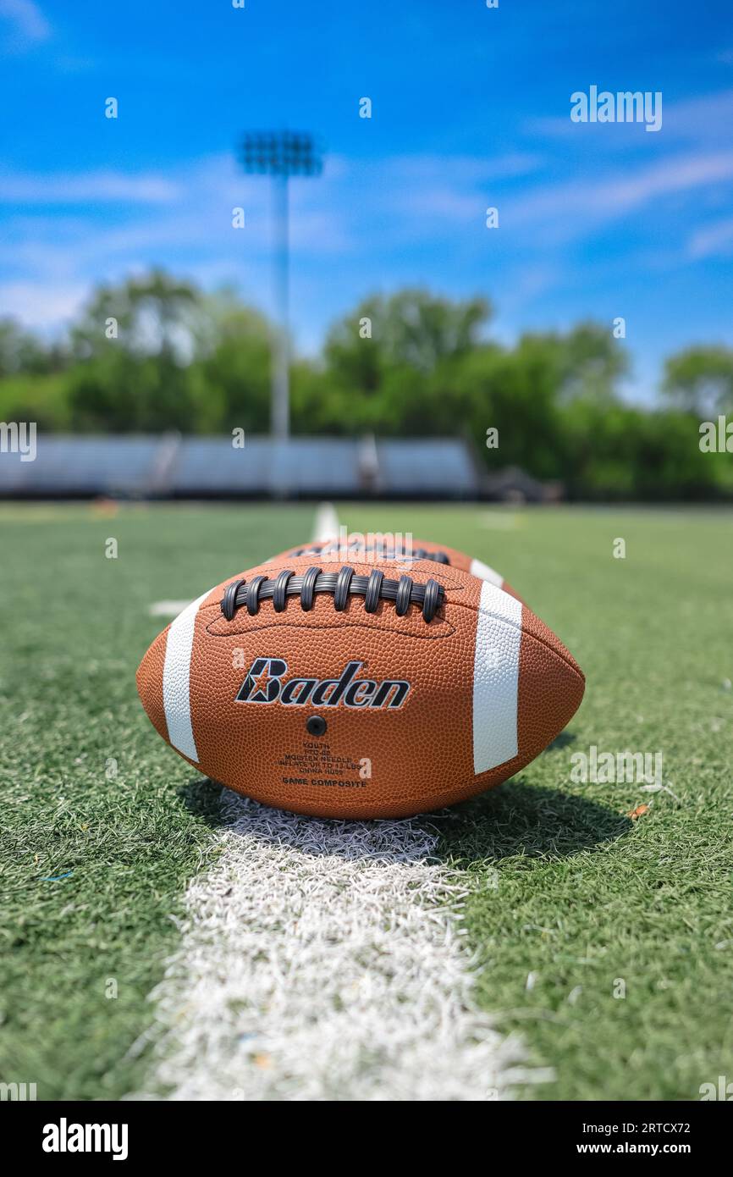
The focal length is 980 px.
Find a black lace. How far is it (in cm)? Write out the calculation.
Pixel: (334, 586)
Edges: (223, 594), (443, 591)
Size in pixels = sqrt((443 - 223)**2 + (594 - 591)**2) = 220 px
Actual size ~ 13.5 cm
Depth = focal length * actual size / size in pixels = 980 * 13.5 / 220 = 60.1 cm
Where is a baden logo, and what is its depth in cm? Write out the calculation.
Pixel: (319, 688)
Edges: (243, 682), (406, 693)
Size in pixels = sqrt((406 - 243)**2 + (693 - 682)**2) = 163 px
Actual size ~ 9.8 cm
Depth = focal length * actual size / size in pixels = 980 * 9.8 / 163 = 58.9 cm
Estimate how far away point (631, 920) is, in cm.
52.4
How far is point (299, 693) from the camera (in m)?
0.589
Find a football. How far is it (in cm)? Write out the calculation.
Pixel: (356, 687)
Edges: (138, 682), (582, 690)
Size in pixels = sqrt((582 - 138)**2 + (690 - 682)**2) = 444 px
Actual size ~ 27.0 cm
Depth = focal length * actual size / size in pixels = 980 * 27.0 / 444 = 59.6 cm
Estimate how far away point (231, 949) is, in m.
0.499
